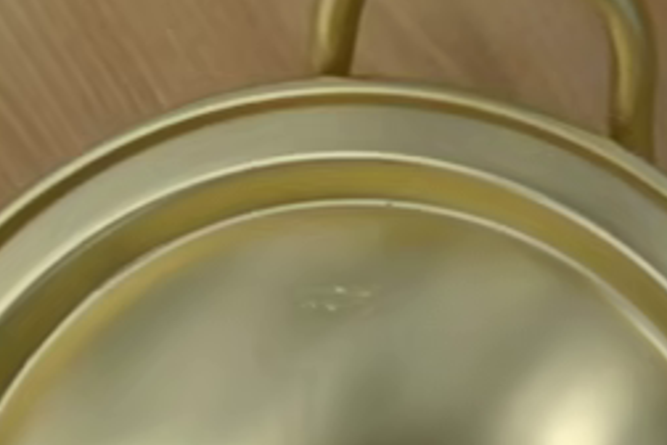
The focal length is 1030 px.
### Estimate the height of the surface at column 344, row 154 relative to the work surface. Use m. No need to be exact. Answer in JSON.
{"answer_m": 0.07}

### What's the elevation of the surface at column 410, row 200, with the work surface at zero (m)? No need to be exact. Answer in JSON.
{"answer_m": 0.06}

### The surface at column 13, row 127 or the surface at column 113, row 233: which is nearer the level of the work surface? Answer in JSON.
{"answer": "surface at column 13, row 127"}

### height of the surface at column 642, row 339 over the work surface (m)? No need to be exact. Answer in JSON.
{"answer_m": 0.06}

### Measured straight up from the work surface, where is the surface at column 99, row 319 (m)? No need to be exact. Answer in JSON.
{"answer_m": 0.06}

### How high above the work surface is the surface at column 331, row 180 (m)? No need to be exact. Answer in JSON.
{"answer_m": 0.07}

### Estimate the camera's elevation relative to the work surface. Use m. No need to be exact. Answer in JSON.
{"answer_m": 0.23}

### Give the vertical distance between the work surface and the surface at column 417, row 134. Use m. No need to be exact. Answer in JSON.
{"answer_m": 0.07}

